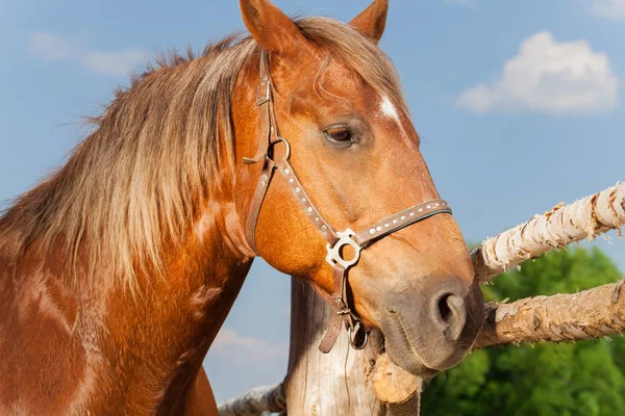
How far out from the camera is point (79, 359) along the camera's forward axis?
2.81 m

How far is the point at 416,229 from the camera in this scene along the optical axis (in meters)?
2.44

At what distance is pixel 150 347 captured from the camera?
282 cm

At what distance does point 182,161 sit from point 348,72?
2.62 ft

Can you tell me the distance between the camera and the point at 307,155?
2.62 metres

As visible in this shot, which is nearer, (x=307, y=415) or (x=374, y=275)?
(x=374, y=275)

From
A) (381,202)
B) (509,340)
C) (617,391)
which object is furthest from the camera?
(617,391)

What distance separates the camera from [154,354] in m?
2.83

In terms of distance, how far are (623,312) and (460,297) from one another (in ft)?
2.27

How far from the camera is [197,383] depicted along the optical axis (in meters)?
3.53

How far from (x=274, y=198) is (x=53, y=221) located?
3.68ft

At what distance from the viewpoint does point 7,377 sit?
281 cm

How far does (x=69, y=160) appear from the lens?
3166 mm

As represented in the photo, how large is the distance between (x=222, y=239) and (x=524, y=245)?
4.35 ft

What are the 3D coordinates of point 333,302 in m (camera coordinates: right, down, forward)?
(0.09, 0.38, 2.63)

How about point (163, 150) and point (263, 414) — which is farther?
point (263, 414)

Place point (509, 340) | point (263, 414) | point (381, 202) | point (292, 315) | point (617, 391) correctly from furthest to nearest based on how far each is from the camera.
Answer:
point (617, 391) → point (263, 414) → point (292, 315) → point (509, 340) → point (381, 202)

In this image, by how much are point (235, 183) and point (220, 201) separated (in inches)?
4.5

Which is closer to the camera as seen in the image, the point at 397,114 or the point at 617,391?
the point at 397,114

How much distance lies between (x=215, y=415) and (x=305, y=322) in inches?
27.5

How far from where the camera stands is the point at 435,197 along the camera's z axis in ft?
8.33

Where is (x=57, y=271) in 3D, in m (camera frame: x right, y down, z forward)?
(-1.15, 0.29, 2.95)

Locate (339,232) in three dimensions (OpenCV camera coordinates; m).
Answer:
(0.10, 0.10, 2.54)
